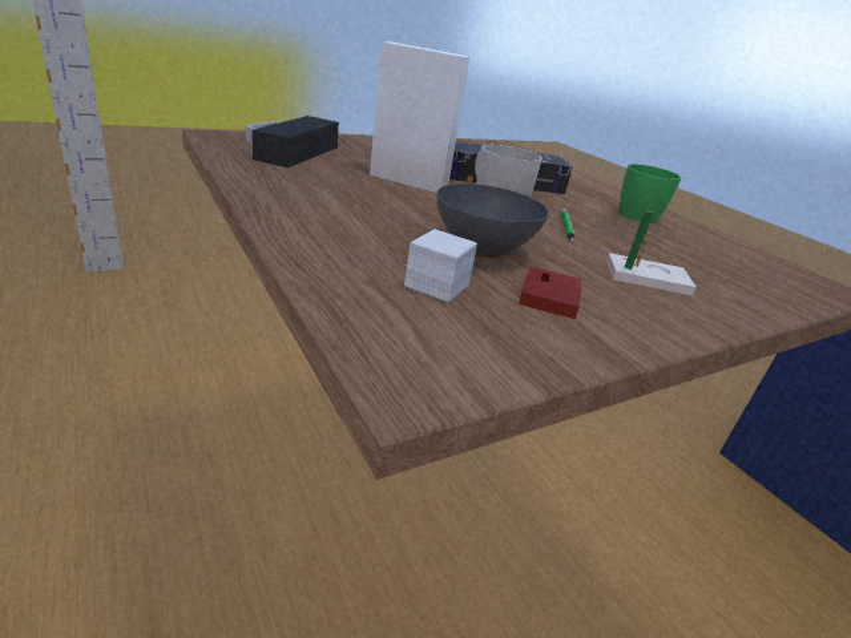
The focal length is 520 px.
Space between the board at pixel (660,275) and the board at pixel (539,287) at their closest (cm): 6.3
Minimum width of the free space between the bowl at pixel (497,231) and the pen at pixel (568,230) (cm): 8.1
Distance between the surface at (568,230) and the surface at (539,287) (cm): 20.4
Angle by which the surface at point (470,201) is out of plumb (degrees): 27
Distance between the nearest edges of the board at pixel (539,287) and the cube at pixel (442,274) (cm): 4.9
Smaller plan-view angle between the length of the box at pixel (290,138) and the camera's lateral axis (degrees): 74
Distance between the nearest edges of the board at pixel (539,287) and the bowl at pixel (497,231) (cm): 2.8
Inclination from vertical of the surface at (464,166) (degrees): 0
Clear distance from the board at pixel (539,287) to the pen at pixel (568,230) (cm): 13.4
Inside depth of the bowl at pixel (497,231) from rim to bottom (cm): 4.8
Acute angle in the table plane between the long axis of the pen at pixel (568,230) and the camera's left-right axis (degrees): 82
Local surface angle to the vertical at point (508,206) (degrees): 25
